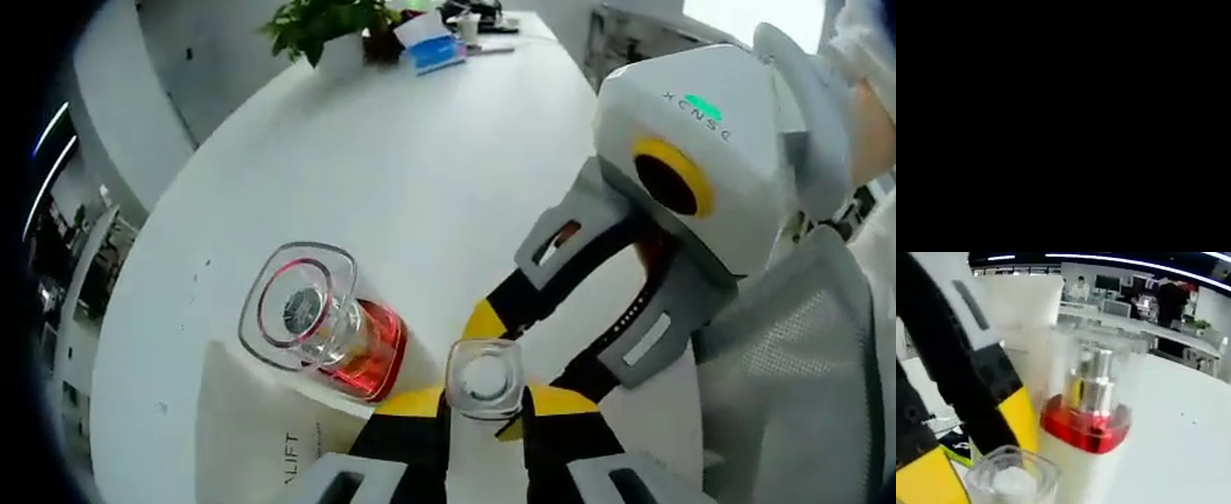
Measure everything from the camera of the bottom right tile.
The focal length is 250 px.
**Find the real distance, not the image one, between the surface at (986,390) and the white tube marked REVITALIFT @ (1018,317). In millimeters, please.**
Roughly 42 mm.

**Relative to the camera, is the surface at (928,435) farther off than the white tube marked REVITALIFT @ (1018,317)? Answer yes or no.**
No

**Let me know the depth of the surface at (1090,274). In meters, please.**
Approximately 5.429 m.

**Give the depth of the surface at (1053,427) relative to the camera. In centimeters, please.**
10.6 cm from the camera.

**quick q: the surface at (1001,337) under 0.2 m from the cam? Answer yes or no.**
Yes

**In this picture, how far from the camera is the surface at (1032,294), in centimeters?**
I'd say 10.9 cm.

